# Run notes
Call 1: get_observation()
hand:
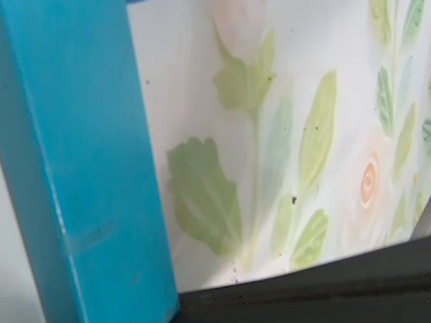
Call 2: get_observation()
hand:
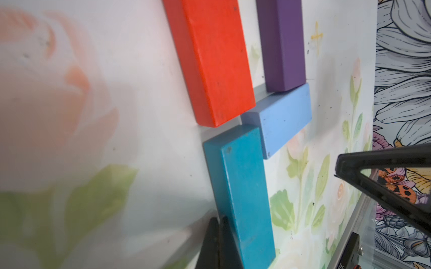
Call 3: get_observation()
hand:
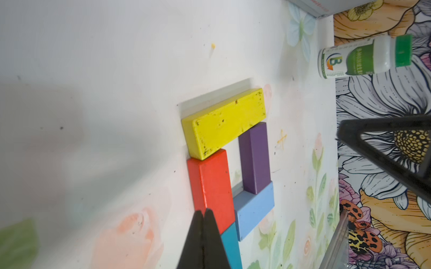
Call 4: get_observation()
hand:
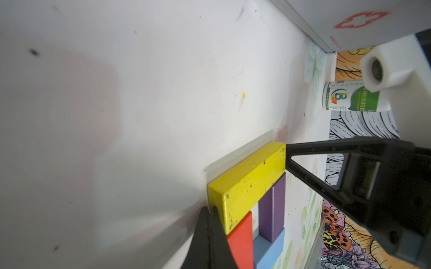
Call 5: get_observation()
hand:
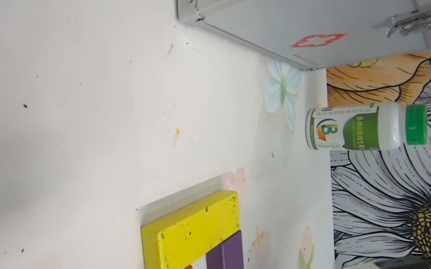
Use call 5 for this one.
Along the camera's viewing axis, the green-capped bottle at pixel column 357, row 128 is 375 millimetres out.
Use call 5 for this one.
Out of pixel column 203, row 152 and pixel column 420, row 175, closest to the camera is pixel column 203, row 152.
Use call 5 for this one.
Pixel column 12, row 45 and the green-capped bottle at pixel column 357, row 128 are 360 millimetres apart.
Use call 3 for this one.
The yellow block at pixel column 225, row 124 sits 140 millimetres from the camera.
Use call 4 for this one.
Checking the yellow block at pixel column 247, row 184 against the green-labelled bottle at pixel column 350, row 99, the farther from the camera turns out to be the green-labelled bottle.
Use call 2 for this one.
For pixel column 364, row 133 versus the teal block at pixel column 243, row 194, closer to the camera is the teal block at pixel column 243, row 194.
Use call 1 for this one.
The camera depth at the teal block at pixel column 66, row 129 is 75 millimetres.
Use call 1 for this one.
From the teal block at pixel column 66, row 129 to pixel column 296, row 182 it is 138 millimetres.
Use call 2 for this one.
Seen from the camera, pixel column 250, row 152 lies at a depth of 92 millimetres.
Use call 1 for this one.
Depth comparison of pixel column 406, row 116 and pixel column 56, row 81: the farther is pixel column 406, row 116.
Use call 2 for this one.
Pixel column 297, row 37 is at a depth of 106 millimetres.
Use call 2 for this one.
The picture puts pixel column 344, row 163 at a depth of 132 millimetres.
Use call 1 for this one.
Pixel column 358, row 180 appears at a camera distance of 267 millimetres.
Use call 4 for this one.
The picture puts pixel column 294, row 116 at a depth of 191 millimetres.
